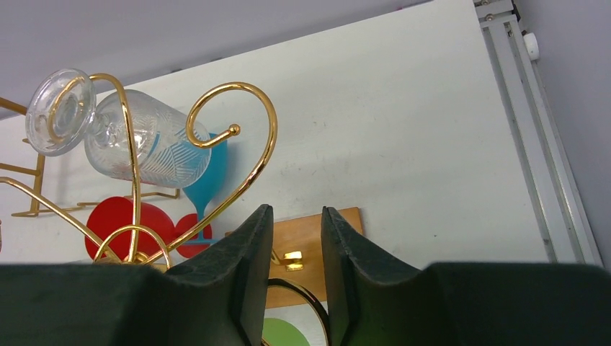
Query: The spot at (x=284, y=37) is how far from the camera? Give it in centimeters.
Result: ~57.1 centimetres
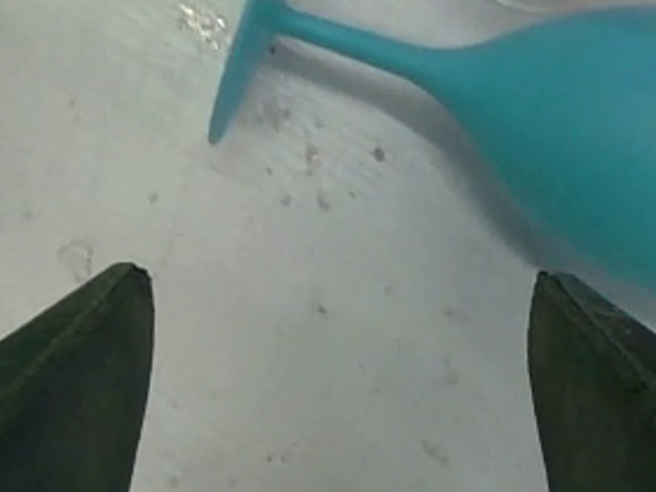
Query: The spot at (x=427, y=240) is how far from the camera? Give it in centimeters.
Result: ~31.5 centimetres
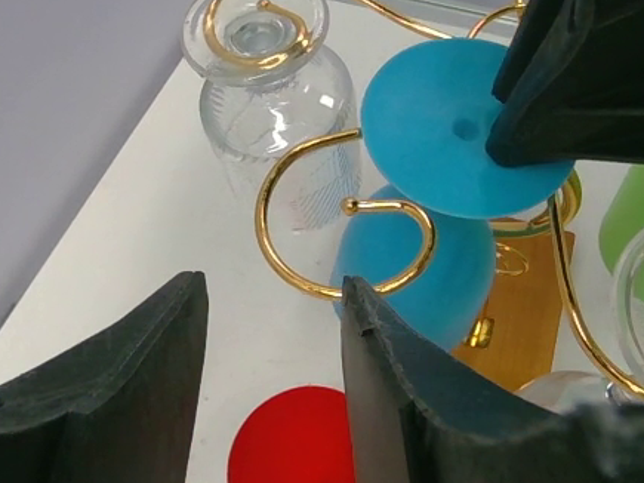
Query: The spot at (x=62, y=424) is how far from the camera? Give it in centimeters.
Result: ~6.2 centimetres
